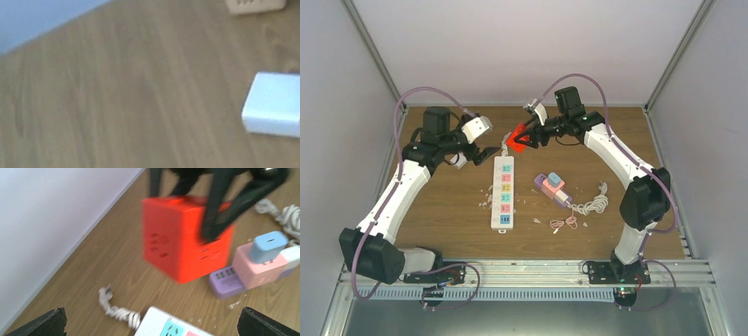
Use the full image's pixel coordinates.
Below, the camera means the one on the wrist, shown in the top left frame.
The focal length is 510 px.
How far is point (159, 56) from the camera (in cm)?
54.0
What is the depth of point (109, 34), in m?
0.589
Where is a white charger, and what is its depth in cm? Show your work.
Pixel: (282, 103)
Opposite edges: (284, 135), (290, 73)
Apparent span = sqrt((290 - 284)^2 + (135 - 73)^2) = 62 px
True span ≈ 5.3 cm
Distance from the camera = focal length * true span / apparent span = 510 * 5.3 / 62 = 43.6 cm
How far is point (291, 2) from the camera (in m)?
0.520
